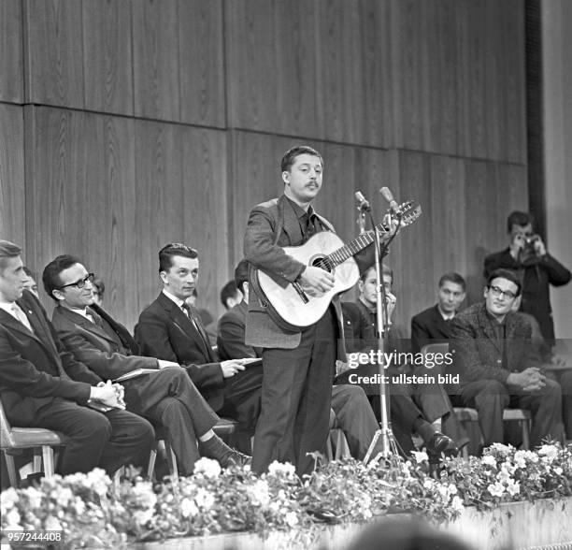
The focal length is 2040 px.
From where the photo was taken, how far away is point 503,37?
15.9m

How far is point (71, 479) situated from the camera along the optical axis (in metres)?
6.70

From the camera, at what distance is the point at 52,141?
11.3m

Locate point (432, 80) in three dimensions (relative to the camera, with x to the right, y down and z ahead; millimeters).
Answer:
(1077, -1428, 15009)

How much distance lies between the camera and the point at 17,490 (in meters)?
6.58

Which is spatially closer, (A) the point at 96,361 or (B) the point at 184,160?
(A) the point at 96,361

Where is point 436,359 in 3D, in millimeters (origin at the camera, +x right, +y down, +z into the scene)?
(711, 401, 9665)

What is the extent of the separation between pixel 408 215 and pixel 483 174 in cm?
691

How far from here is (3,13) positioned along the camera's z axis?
1106 cm

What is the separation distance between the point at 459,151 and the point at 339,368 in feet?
20.5

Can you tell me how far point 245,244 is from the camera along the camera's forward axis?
8.22m

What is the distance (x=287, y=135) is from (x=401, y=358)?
4476mm

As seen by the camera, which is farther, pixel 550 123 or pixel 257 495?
pixel 550 123

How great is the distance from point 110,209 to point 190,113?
3.84ft

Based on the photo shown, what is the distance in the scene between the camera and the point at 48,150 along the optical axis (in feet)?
37.0

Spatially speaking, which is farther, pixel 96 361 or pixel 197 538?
pixel 96 361

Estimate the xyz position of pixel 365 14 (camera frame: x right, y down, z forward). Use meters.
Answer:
(0.56, -1.83, 14.36)

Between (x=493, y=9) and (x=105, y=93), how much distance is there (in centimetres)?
488

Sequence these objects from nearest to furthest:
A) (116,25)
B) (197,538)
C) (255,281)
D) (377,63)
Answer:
(197,538) → (255,281) → (116,25) → (377,63)

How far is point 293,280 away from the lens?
8013 mm

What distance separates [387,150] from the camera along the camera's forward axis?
1463cm

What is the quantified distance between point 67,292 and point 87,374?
0.50 metres

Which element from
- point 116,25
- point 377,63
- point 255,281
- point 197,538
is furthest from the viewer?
point 377,63
